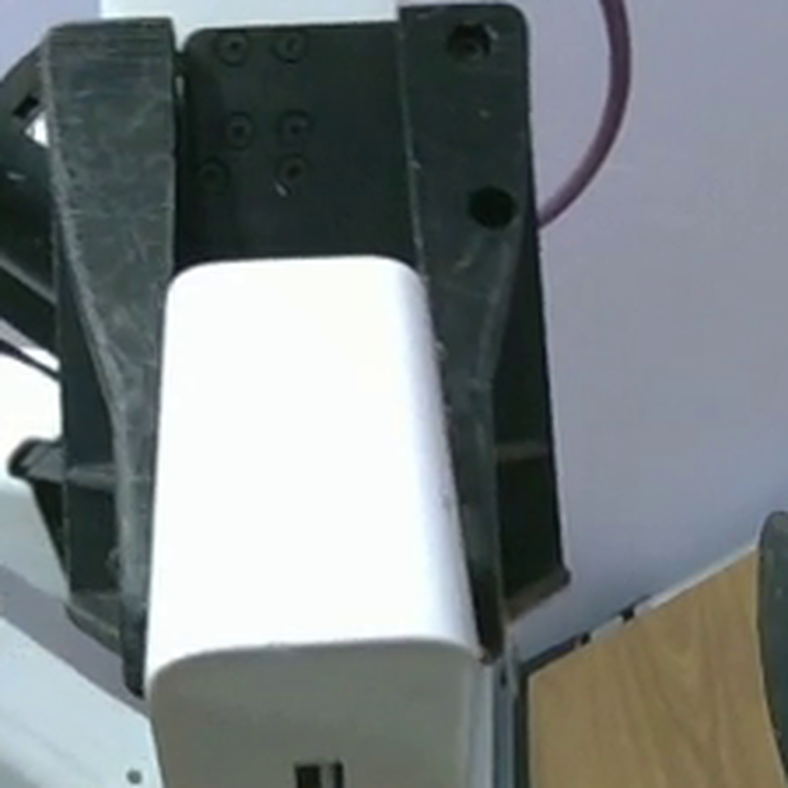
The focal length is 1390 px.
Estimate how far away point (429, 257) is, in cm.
21.6
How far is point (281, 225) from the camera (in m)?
0.242
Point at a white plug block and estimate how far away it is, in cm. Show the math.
Location: (316, 663)
Endpoints: (152, 590), (467, 590)
Size in pixels = 467 - 152 = 315 px
True size ≈ 3.1 cm
Depth = focal length · true size / size in pixels = 1390 · 3.1 / 315 = 13.7 cm
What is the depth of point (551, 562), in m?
0.236
